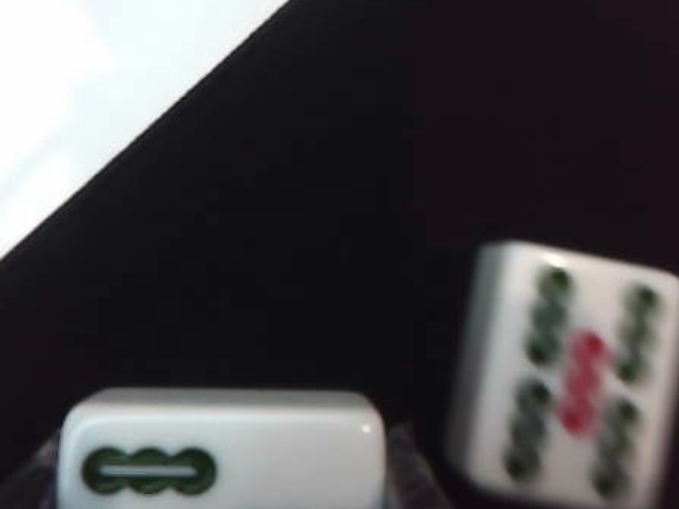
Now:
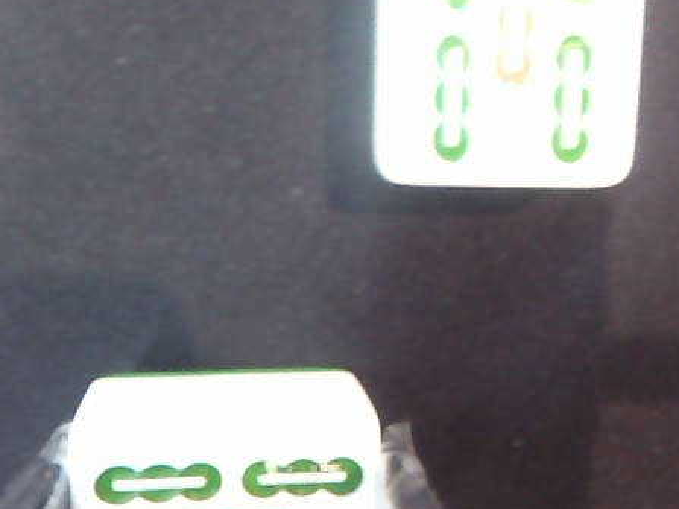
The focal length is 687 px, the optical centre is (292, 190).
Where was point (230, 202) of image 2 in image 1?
hidden
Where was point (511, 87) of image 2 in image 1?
[570, 433]
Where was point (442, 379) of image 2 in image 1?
out of view
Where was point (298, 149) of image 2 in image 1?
hidden
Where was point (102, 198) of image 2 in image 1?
hidden
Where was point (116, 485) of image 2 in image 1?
moved
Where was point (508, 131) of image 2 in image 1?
[564, 467]
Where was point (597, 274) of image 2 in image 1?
out of view
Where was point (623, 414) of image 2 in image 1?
out of view
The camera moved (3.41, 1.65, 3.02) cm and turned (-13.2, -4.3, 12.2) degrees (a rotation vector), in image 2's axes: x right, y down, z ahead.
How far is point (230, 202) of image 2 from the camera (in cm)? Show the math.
Match in image 1: hidden, so can't triangulate
Depth ≈ 12.0 cm
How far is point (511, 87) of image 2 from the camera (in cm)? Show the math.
Match in image 1: (570, 433)
Lens distortion: small
With the camera's turn undone = (570, 433) rotated by (13.2, 4.3, -12.2) degrees = (647, 204)
Shift in x = 647 - 511 = 136 px
Pixels from centre = 647 - 292 = 355 px
Depth = (focal length * move right - pixels from centre * move ahead) / shift = (687 * 3.41 - 355 * 3.02) / 136 = (2342.67 - 1072.1) / 136 = 1270.57 / 136 = 9.3 cm
